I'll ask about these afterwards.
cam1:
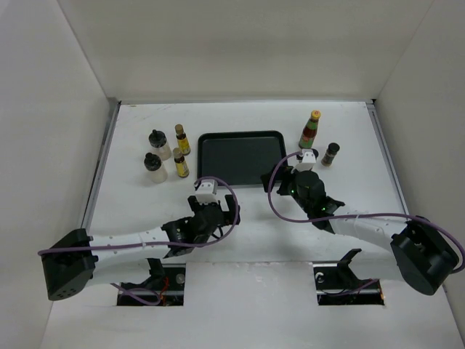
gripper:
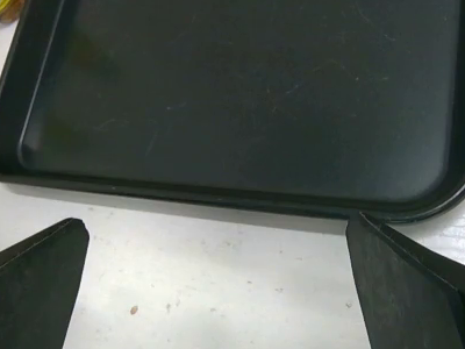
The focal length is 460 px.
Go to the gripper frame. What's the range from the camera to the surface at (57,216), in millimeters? Roughly 327 mm.
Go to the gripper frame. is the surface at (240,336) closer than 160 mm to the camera No.
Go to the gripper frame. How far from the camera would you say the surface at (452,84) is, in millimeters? Roughly 234 mm.
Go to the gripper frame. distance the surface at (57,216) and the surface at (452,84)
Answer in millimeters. Roughly 268 mm.
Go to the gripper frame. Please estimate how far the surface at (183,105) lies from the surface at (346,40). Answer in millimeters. Roughly 112 mm.
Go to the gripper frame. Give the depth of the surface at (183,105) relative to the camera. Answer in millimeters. Roughly 306 mm.
